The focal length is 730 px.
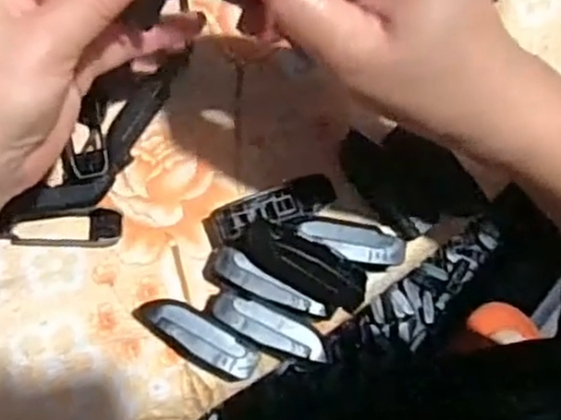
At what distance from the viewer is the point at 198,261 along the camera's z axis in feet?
1.111

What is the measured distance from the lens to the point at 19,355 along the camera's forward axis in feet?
1.033

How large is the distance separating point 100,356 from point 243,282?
0.237 ft

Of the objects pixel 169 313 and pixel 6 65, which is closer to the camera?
pixel 6 65

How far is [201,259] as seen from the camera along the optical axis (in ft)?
1.113

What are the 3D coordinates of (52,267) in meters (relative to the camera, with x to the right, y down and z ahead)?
(-0.105, 0.026, 0.325)

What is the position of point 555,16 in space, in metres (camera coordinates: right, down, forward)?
(0.138, -0.098, 0.390)

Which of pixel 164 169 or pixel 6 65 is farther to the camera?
pixel 164 169

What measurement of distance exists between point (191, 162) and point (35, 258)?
0.087 m

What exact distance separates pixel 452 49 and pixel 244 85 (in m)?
0.142

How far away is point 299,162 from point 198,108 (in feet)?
0.184

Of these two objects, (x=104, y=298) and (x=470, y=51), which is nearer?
(x=470, y=51)

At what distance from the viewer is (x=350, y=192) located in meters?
0.355

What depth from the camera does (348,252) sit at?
32.8cm

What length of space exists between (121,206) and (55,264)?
0.134 feet

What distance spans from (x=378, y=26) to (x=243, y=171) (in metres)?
0.129

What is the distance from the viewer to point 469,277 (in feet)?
3.690

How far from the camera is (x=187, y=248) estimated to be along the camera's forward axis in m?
0.339

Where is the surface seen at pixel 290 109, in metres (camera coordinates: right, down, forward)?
(0.005, -0.050, 0.363)

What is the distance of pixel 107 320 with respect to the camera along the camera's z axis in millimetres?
324

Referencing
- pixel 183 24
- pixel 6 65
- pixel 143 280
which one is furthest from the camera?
pixel 143 280

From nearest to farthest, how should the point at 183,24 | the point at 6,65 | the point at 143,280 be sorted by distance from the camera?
1. the point at 6,65
2. the point at 183,24
3. the point at 143,280

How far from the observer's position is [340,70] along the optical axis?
0.241 m
